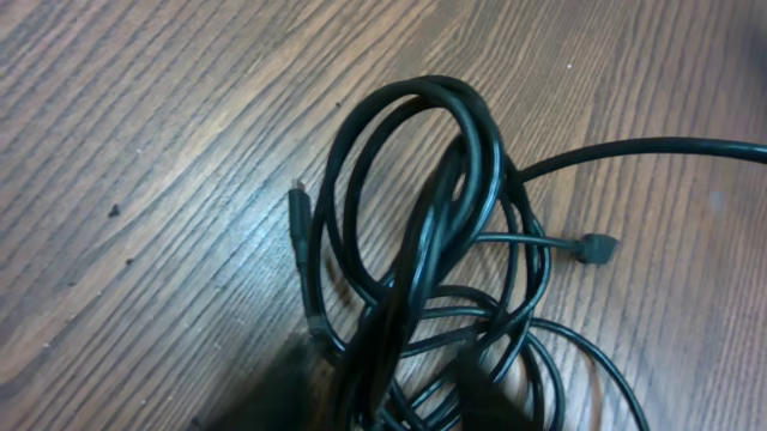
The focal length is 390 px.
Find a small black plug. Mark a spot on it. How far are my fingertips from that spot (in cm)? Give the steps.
Where the fingertips would meet: pixel (380, 354), depth ≈ 9.5 cm
Small black plug: pixel (597, 244), depth ≈ 19.5 cm
Ahead = object depth − fingertip depth = 19.5 − 9.5 = 10.0 cm
Right of the fingertips ≈ 10.8 cm
Down from the fingertips ≈ -1.9 cm
Total distance = √(ahead² + right² + down²) = √(10.0² + 10.8² + (-1.9)²) = 14.8 cm
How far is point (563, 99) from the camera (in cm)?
22.6
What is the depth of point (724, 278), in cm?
21.7
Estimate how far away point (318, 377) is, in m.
0.162
